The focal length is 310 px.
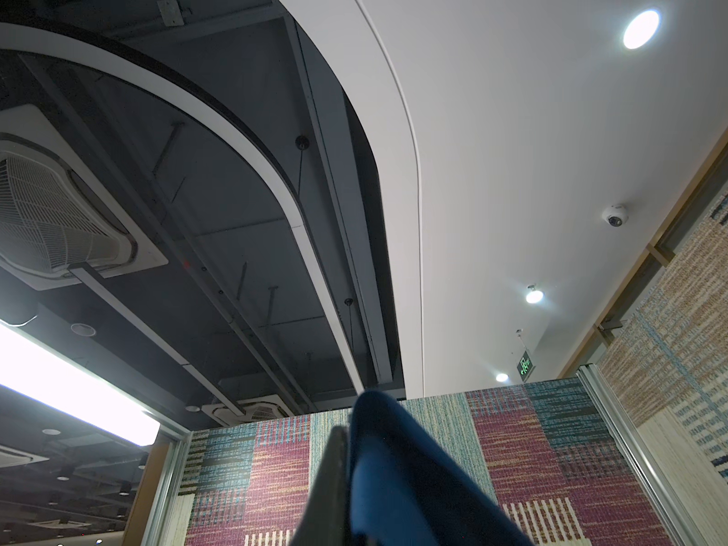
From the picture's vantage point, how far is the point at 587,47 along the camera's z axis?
50.73 inches

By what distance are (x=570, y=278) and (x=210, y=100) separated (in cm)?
253.5

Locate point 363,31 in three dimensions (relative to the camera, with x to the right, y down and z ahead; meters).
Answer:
(-0.003, -0.869, 1.172)

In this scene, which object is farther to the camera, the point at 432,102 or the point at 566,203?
the point at 566,203

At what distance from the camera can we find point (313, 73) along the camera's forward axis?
1677 mm

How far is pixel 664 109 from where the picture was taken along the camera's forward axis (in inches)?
59.37

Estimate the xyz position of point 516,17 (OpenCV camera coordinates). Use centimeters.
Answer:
(58.3, -91.8, 119.4)

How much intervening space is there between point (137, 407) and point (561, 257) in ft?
7.920

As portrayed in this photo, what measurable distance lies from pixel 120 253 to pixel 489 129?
7.223ft

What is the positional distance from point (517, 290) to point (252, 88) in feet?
7.696

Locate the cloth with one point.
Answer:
[408,472]

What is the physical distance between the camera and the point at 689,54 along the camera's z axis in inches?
53.22

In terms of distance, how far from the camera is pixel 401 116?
1.404 meters

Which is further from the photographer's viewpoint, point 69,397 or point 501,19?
point 501,19

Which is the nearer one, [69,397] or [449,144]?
[69,397]

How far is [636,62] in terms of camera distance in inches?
53.14

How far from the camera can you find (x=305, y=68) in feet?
5.427

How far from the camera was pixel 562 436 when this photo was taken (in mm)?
690
